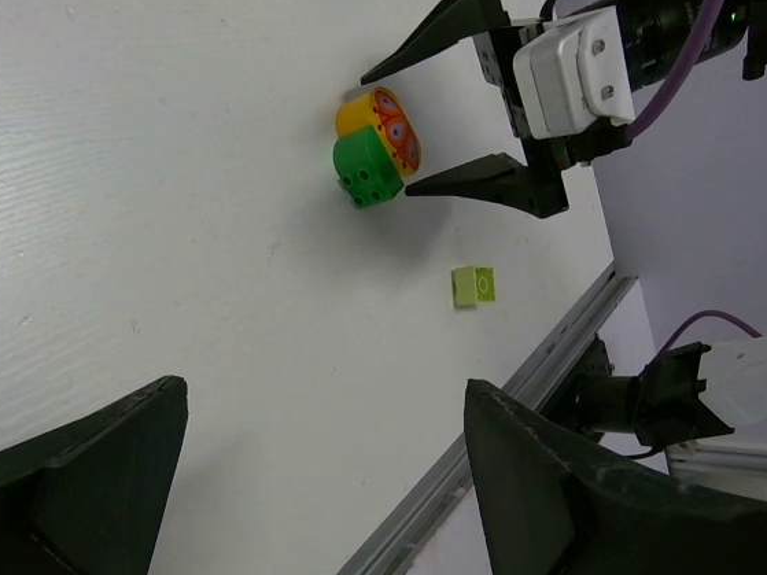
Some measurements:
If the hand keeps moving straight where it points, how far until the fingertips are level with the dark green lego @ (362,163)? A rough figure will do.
23 centimeters
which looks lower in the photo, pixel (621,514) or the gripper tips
pixel (621,514)
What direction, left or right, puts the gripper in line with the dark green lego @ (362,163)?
right
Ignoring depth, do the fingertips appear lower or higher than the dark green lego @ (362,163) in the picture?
lower
